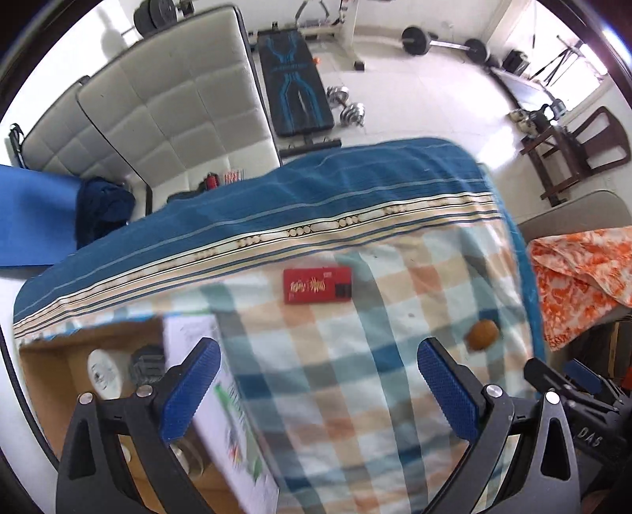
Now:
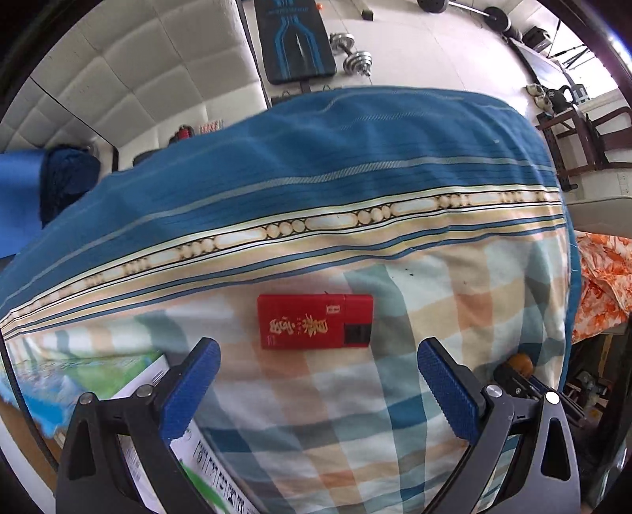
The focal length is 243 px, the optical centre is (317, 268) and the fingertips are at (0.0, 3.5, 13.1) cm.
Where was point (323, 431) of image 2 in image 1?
[326, 372]
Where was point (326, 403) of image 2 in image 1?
[326, 345]
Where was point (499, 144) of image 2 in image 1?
[429, 171]
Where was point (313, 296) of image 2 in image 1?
[316, 268]
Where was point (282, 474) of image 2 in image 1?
[294, 421]
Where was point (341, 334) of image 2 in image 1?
[333, 290]
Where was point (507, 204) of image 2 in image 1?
[436, 207]
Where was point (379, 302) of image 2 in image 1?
[355, 271]
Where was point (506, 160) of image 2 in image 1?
[434, 180]
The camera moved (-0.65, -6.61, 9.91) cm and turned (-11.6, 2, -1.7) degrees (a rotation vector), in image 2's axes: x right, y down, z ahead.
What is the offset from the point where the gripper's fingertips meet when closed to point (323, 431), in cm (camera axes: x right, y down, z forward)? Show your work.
In image 1: (326, 372)
Lens distortion: too large to triangulate
Depth ≈ 15.4 cm
Right of the camera ≈ 0.5 cm
Down from the camera ≈ 12.3 cm
Offset = (right, down, depth) − fingertips = (0.5, 12.3, 15.4) − (0.0, 3.5, 13.1) = (0.5, 8.8, 2.3) cm
Between the fingers? no
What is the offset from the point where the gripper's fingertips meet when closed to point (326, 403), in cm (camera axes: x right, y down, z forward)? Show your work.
In image 1: (326, 345)
Lens distortion: too large to triangulate
Depth ≈ 15.2 cm
Right of the camera ≈ 0.6 cm
Down from the camera ≈ 9.5 cm
Offset = (right, down, depth) − fingertips = (0.6, 9.5, 15.2) − (0.0, 3.5, 13.1) = (0.6, 6.0, 2.1) cm
Between the fingers? no
